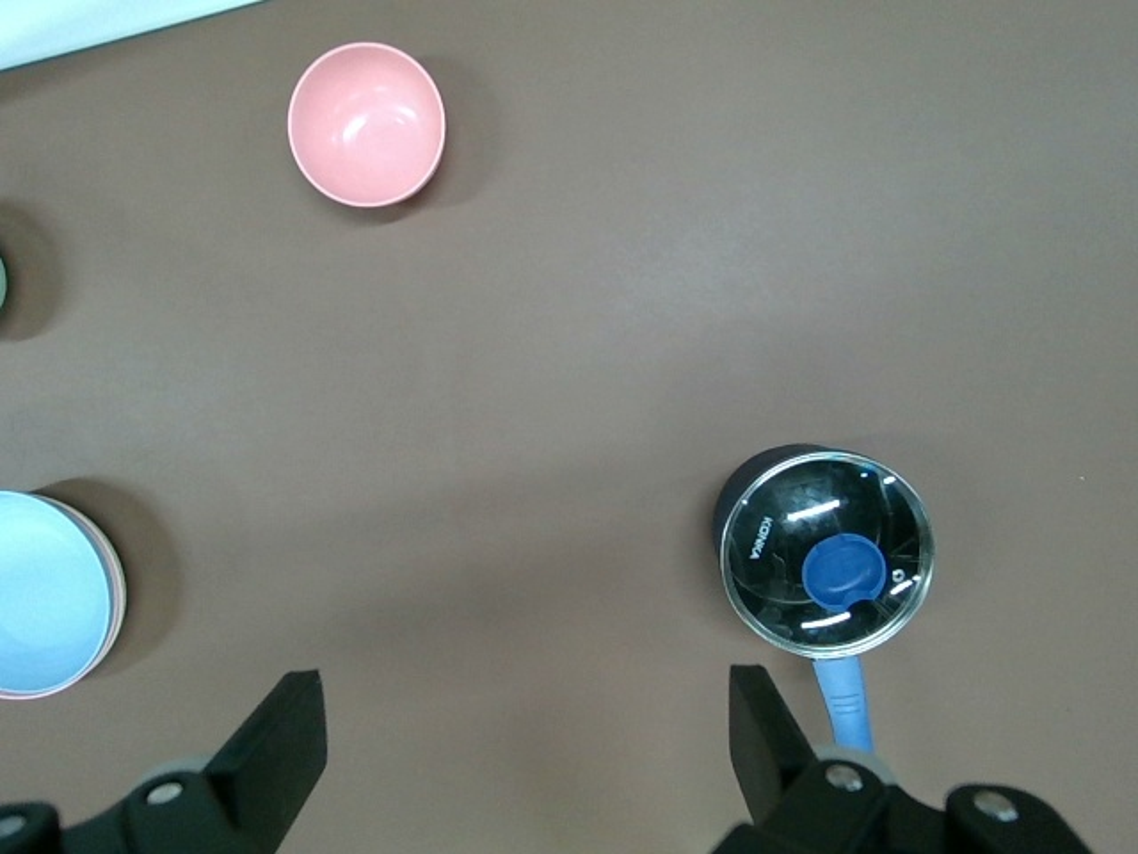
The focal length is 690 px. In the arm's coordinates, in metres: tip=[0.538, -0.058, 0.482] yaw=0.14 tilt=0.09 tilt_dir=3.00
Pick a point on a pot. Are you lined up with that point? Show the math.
Pot: pixel (822, 543)
Spot straight below the gripper: (602, 445)
Gap right in the picture ≈ 0.176 m
Gap up in the picture ≈ -0.065 m
Picture right, in the arm's axes = (cos(yaw), sin(yaw)) = (cos(0.14), sin(0.14)) = (0.990, 0.140)
Picture up, in the arm's axes = (-sin(yaw), cos(yaw)) = (-0.140, 0.990)
Move = gap right * picture right + gap up * picture up = 0.176 * (0.990, 0.140) + (-0.065) * (-0.140, 0.990) = (0.183, -0.040) m
New position = tip + move = (0.538, -0.058) + (0.183, -0.040) = (0.721, -0.098) m
Distance to move = sqrt(0.183^2 + (-0.040)^2) = 0.187 m
Lined up (within 0.02 m)? 0.187 >= 0.02, so no
